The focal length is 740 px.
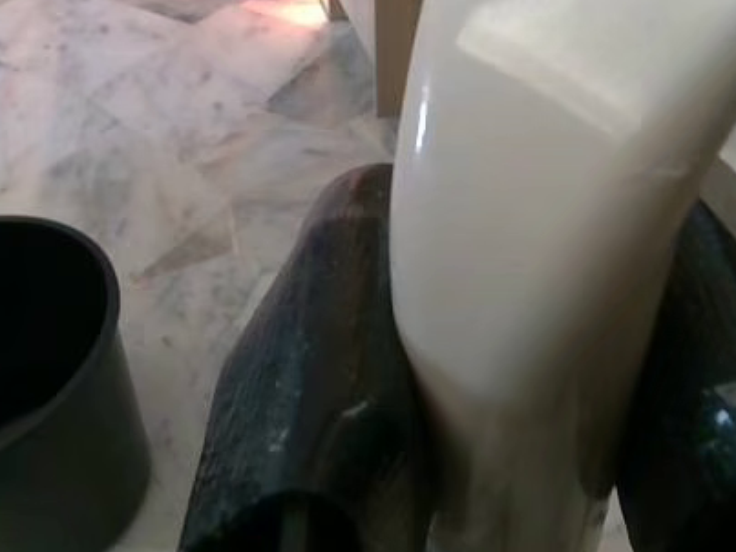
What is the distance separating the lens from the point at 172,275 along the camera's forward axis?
1035 mm

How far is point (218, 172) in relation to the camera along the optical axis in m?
1.183

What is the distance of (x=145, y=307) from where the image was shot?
100.1 cm

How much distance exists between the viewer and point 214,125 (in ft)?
4.174

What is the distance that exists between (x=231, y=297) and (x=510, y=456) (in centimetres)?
96.4

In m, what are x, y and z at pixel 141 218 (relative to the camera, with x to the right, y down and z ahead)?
(-0.335, -0.088, 1.115)

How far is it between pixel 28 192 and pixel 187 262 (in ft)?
1.023

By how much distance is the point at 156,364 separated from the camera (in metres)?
0.942

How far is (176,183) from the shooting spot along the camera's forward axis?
3.822 ft

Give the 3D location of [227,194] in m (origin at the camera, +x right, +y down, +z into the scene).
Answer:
(-0.214, -0.127, 1.145)

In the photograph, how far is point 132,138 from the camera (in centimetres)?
124.9

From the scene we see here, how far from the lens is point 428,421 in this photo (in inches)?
2.54

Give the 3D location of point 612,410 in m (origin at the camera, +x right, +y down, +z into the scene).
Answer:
(0.021, 0.011, 0.063)

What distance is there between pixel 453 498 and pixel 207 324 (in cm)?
93.6

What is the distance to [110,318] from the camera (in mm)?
667
